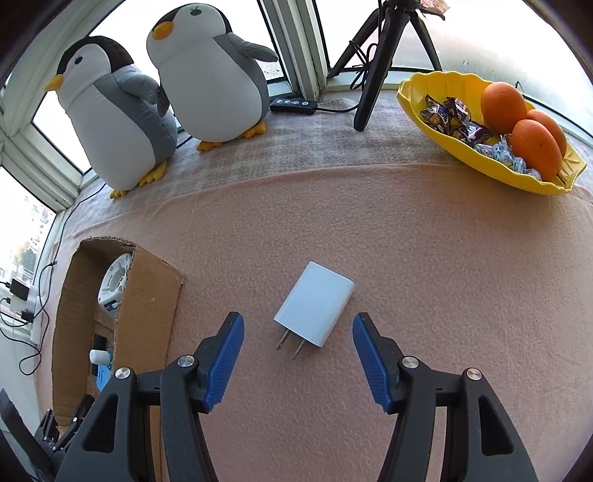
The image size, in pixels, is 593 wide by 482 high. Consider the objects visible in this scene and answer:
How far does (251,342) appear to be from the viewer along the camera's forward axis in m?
0.161

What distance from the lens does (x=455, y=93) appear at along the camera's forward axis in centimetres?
19.3

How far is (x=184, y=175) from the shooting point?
0.269 meters

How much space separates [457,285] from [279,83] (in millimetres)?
361

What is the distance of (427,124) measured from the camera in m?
0.170

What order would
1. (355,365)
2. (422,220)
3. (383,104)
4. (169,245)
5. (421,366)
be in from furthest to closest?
(383,104) → (169,245) → (422,220) → (355,365) → (421,366)

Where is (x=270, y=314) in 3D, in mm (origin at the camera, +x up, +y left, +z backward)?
(-42, 21, -166)

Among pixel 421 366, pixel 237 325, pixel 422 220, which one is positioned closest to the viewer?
pixel 421 366

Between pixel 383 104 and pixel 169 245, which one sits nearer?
pixel 169 245

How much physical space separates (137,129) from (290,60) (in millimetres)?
230

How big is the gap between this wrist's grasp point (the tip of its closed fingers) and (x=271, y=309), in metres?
0.044

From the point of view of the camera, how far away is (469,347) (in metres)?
0.121

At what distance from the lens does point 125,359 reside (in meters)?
0.119

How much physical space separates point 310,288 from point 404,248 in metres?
0.080

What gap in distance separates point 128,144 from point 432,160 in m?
0.387

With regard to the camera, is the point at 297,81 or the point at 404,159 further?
the point at 297,81

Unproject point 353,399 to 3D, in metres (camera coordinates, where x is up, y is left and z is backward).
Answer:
(-0.095, -0.037, -0.129)

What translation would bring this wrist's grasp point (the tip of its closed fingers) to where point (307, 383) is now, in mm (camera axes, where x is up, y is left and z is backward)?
(-50, -6, -11)

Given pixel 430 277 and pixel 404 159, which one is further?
pixel 404 159

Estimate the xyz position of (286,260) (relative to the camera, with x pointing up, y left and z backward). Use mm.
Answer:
(-2, 9, -181)

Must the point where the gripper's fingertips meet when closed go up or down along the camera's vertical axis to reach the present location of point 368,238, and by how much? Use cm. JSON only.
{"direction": "up", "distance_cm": 5.2}

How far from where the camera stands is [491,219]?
151 mm

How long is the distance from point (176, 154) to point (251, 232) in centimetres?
23.1

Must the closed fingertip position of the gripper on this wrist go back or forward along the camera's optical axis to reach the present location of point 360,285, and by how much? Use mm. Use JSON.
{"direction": "forward", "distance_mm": 31}

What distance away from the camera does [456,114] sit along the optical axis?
157 millimetres

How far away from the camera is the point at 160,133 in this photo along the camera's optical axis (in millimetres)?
251

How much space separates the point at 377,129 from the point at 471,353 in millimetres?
243
